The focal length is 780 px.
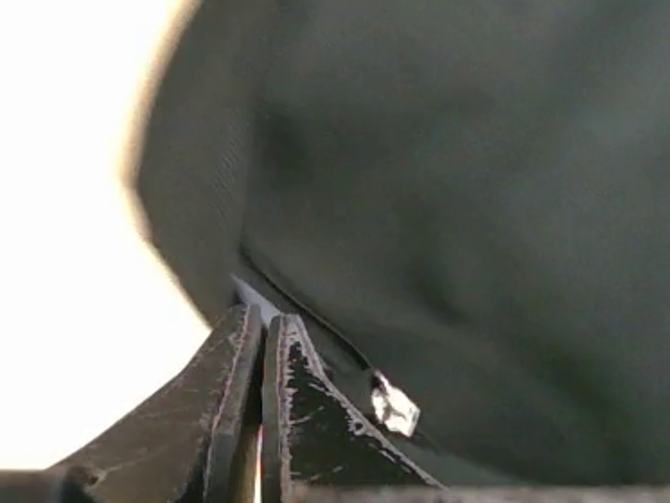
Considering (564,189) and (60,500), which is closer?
(60,500)

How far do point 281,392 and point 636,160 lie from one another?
8.80 inches

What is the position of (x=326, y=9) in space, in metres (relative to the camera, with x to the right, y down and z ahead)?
(-0.003, -0.075, 0.236)

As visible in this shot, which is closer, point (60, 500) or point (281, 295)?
point (60, 500)

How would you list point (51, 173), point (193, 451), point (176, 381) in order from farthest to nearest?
point (51, 173) > point (176, 381) > point (193, 451)

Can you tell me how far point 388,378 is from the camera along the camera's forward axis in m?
0.269

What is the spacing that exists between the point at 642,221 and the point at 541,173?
0.155ft

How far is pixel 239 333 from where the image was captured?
4.96 inches

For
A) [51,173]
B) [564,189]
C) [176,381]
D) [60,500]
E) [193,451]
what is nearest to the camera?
[60,500]

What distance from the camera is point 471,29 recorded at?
0.250 m

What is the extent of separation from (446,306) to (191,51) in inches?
4.89

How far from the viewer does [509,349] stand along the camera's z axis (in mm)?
287

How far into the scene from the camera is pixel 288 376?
4.18 inches

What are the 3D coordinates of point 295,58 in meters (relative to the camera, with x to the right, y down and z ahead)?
(-0.012, -0.060, 0.236)

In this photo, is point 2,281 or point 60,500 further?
point 2,281

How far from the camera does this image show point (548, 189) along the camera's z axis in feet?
0.900

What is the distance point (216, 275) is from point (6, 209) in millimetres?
67

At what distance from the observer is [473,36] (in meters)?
0.250

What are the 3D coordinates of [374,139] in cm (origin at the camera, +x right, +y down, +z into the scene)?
(1.3, -3.7, 25.2)

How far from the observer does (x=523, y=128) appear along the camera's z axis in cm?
26.7

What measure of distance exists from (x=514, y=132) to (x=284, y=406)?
7.61 inches

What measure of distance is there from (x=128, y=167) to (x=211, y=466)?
177 mm

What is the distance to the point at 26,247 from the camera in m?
0.236
